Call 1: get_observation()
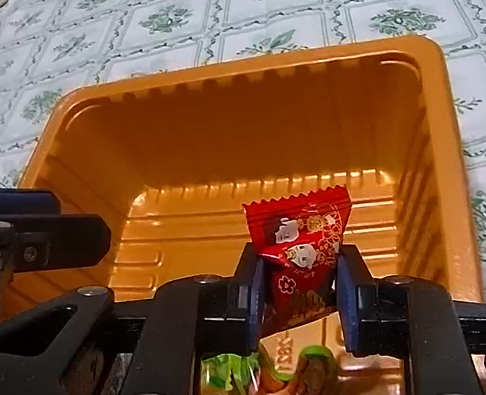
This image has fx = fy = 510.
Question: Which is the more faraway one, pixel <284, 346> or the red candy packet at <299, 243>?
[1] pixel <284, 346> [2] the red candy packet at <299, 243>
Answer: 1

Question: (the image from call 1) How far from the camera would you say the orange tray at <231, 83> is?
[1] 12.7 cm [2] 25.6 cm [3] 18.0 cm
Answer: 2

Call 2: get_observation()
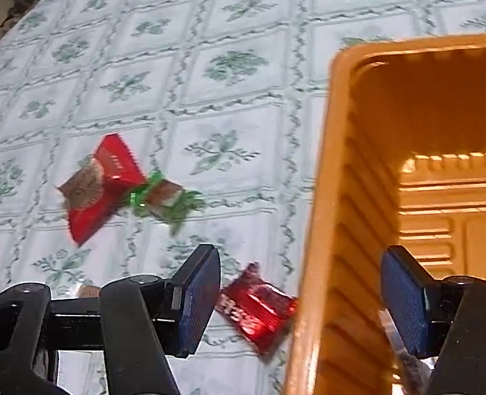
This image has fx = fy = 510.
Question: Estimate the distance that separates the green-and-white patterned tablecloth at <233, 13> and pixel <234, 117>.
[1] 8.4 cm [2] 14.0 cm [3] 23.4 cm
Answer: 2

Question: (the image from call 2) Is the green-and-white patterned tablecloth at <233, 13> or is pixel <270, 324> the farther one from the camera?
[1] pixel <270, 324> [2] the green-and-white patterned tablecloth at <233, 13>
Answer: 2

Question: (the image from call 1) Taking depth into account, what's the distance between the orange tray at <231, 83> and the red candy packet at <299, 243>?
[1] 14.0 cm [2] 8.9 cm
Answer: 1

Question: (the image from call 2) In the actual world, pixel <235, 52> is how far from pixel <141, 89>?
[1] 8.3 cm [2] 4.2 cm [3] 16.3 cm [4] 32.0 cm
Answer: 1

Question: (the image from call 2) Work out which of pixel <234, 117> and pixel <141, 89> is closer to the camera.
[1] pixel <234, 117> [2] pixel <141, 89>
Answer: 1

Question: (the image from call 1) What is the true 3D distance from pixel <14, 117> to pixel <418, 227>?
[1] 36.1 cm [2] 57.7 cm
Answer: 1

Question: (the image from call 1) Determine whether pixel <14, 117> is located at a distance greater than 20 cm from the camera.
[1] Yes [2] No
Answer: 1

